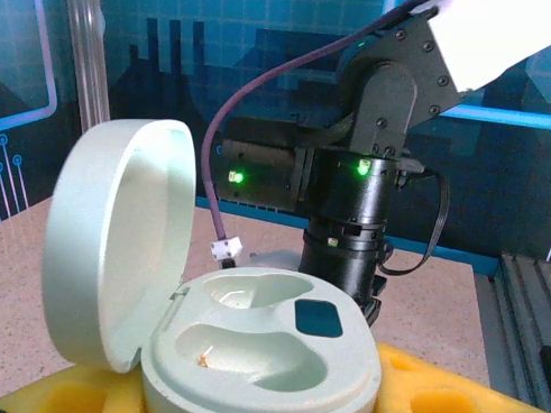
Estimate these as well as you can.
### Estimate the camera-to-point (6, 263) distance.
Point (6, 263) has a depth from the camera of 56.6 centimetres.

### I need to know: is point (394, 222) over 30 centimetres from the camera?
yes

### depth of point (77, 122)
Along the camera's viewing axis, point (77, 122) is 79.2 centimetres out.

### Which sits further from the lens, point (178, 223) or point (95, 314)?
When point (95, 314) and point (178, 223) are compared by camera distance, the farther is point (178, 223).

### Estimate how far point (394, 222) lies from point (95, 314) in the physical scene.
Between point (95, 314) and point (394, 222), the distance is 69.8 centimetres.

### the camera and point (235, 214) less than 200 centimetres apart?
yes

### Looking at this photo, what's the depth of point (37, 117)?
Point (37, 117) has a depth from the camera of 70.2 centimetres.

